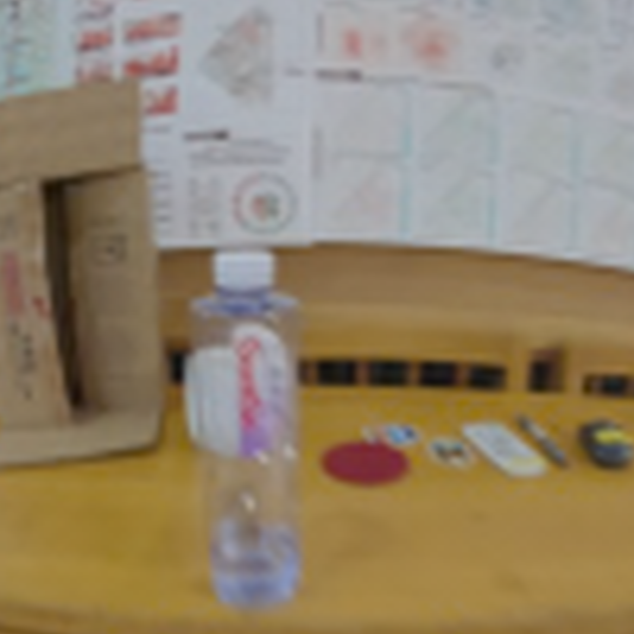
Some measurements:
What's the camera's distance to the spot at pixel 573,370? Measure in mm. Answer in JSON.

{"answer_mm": 763}

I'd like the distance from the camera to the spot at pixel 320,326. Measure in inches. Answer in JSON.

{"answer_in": 30.8}

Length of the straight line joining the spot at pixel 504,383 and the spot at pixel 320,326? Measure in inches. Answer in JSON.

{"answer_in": 11.0}

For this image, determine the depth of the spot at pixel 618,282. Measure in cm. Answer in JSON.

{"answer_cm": 77.4}

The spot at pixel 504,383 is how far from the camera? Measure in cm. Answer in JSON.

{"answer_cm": 77.4}

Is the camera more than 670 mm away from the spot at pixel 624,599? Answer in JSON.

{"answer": false}

